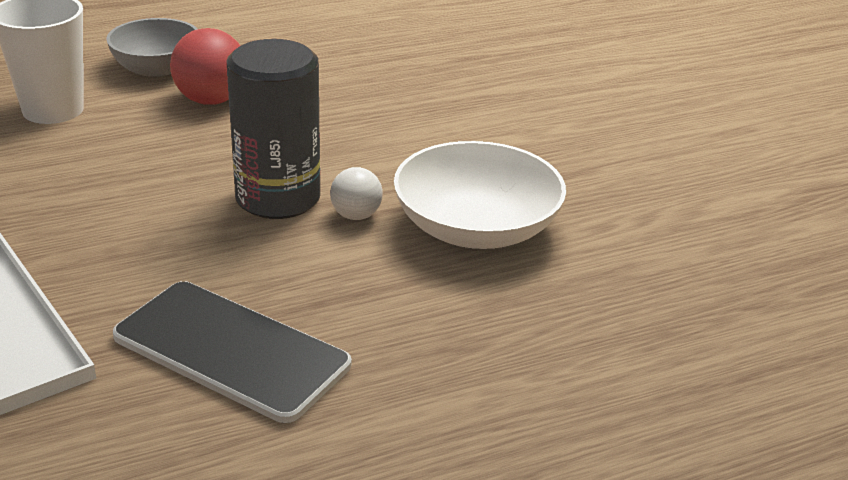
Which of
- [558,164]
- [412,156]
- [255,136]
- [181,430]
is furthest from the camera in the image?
[558,164]

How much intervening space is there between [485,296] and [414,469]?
0.174 m

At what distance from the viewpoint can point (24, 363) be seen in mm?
699

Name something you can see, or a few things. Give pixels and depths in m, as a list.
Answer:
- ball (356,193): 0.828 m
- phone (234,350): 0.709 m

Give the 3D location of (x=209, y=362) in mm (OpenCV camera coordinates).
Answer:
(-134, 76, 699)

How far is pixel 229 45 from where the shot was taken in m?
0.968

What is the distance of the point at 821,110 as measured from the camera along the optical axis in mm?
1039

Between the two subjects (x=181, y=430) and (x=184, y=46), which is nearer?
(x=181, y=430)

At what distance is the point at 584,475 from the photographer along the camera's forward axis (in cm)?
64.3

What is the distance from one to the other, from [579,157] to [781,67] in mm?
297

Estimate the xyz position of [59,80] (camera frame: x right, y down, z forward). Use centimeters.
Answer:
(-30.5, -13.4, 93.8)

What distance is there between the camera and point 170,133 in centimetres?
95.4

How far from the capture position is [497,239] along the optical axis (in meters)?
0.791

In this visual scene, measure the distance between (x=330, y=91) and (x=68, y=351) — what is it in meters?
0.407

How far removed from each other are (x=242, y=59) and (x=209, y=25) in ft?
1.203

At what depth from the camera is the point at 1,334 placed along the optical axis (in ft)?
2.367

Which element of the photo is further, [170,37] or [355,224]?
[170,37]

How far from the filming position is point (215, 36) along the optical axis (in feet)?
3.168
